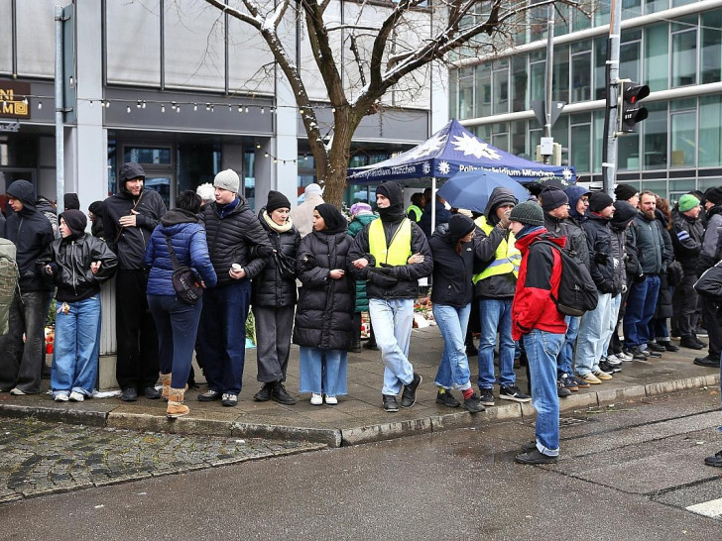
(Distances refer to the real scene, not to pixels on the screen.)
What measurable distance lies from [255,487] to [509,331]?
3462 mm

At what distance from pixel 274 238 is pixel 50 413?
2.53m

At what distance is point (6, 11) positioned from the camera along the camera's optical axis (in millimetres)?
16266

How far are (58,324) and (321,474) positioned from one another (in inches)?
127

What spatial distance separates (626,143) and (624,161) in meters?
0.78

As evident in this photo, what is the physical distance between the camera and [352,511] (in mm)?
5133

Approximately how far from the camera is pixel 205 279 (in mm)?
6969

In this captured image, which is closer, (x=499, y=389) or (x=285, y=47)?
(x=499, y=389)

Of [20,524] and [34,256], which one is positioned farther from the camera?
[34,256]

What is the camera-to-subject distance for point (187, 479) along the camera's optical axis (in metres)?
5.86

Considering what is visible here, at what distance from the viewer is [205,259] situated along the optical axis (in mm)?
6910

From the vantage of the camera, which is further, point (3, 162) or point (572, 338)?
point (3, 162)

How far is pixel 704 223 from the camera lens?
40.0ft

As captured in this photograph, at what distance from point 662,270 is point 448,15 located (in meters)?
6.50

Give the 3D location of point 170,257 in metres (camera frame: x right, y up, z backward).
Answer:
(-1.60, 0.11, -6.97)

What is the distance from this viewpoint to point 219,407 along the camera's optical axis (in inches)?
298

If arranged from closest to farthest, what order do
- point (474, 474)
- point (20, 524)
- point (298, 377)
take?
point (20, 524) → point (474, 474) → point (298, 377)

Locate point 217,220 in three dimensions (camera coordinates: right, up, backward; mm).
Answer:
(-1298, 454, -7527)

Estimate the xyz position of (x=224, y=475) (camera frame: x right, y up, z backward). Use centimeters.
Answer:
(-98, -147, -595)

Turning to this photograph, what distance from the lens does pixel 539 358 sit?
6.22 meters

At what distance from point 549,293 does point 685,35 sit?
1206 inches

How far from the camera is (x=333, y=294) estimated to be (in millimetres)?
7531

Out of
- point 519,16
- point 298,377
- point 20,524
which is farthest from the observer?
point 519,16
